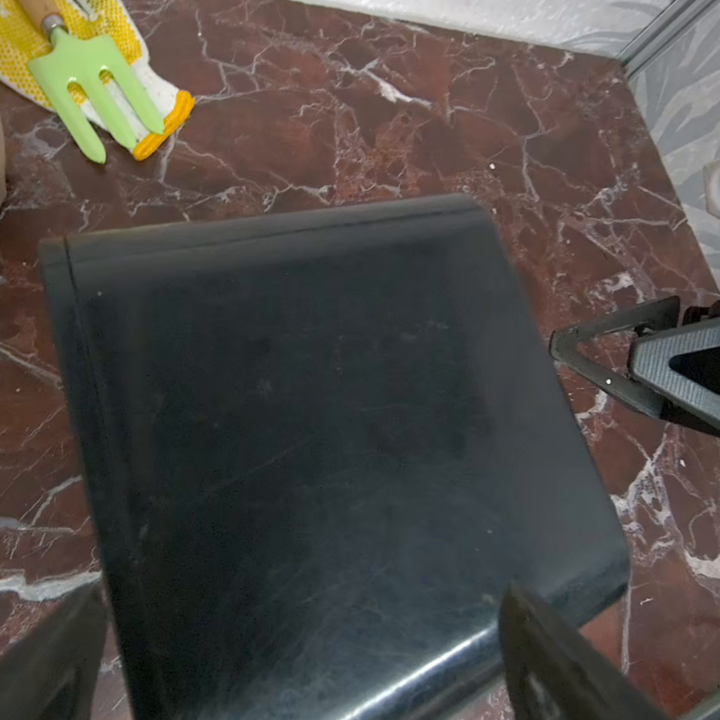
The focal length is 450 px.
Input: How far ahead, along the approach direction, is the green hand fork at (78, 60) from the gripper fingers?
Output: ~0.350 meters
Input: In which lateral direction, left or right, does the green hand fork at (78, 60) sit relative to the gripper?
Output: left
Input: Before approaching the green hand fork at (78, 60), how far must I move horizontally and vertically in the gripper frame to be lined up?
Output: left 0.174 meters and up 0.122 meters
